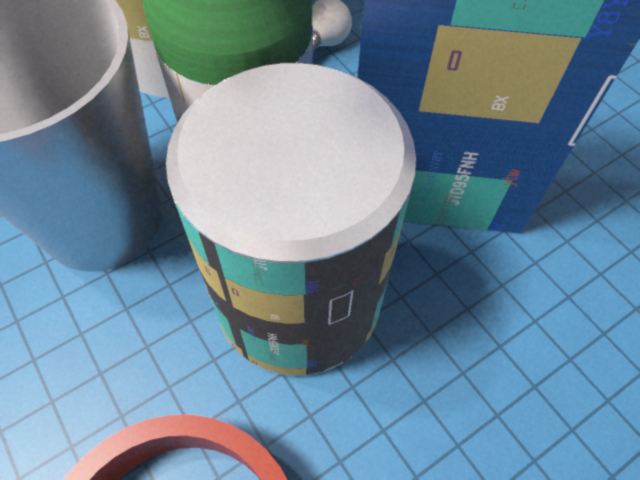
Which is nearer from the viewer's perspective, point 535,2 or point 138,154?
point 535,2

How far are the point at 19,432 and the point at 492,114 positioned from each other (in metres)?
0.22

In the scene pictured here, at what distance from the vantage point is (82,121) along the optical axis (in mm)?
182

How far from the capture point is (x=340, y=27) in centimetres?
32.8

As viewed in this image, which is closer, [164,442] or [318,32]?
[164,442]

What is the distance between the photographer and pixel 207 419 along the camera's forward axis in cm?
21.1

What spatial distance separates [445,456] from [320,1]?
0.25m

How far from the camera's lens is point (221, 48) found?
7.64 inches

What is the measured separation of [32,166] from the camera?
7.30 inches

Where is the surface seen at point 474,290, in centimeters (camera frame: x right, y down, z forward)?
(7.2, 2.3, 26.6)

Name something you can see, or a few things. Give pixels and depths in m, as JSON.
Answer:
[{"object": "bulb", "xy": [330, 23], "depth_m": 0.325}]

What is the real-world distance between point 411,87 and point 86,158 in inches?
4.60

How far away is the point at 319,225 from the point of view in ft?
0.50

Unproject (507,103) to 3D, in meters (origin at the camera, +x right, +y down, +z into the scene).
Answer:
(0.068, -0.050, 0.208)

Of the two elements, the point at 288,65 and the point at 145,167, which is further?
the point at 145,167

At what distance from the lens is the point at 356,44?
1.141ft

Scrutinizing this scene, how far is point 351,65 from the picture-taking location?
0.34m

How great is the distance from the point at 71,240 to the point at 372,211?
14.2cm
